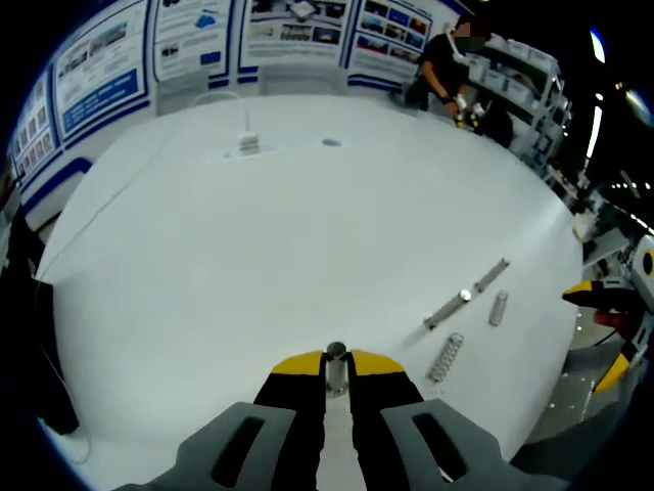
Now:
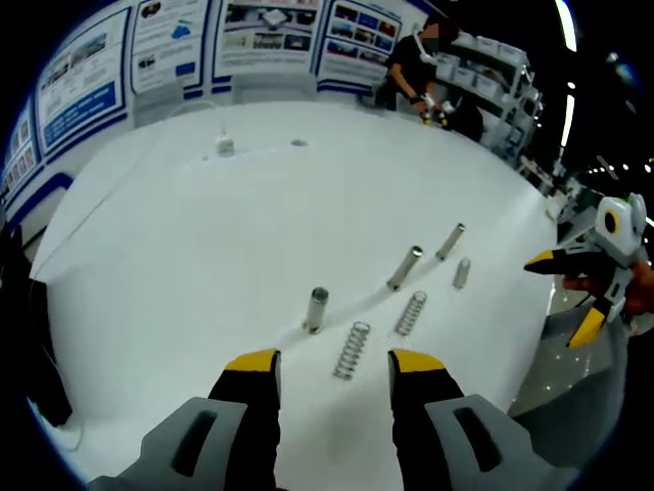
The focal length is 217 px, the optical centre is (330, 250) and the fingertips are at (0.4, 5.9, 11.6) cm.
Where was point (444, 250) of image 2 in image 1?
[483, 282]
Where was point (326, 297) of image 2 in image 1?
[344, 354]
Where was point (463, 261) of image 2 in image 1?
[500, 294]
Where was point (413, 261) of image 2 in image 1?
[458, 305]
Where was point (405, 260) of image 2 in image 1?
[448, 303]
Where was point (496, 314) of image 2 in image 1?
[525, 353]
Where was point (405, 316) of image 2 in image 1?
[439, 360]
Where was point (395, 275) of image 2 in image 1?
[435, 316]
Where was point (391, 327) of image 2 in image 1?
[425, 372]
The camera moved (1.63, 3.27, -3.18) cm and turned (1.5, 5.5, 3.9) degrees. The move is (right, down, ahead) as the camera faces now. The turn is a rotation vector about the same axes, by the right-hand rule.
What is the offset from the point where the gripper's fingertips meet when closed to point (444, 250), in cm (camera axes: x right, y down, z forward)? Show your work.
In image 1: (483, 282)
Lens distortion: too large to triangulate
Depth ~ 26.1 cm
Right of the camera ~ 15.1 cm
Down from the camera ~ 0.0 cm
Offset = (right, down, depth) - fingertips = (15.1, 0.0, 26.1) - (0.4, 5.9, 11.6) = (14.7, -5.9, 14.5) cm
Between the fingers? no
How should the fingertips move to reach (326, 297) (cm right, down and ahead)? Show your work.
In image 1: (344, 354)
Lens distortion: too large to triangulate
Depth ~ 14.1 cm
Right of the camera = (x - centre x) * depth / focal length = (326 - 330) * 14.1 / 217 = -0.3 cm
Down from the camera = (y - centre y) * depth / focal length = (297 - 250) * 14.1 / 217 = 3.1 cm
Offset = (right, down, depth) - fingertips = (-0.3, 3.1, 14.1) - (0.4, 5.9, 11.6) = (-0.7, -2.8, 2.5) cm
Between the fingers? no
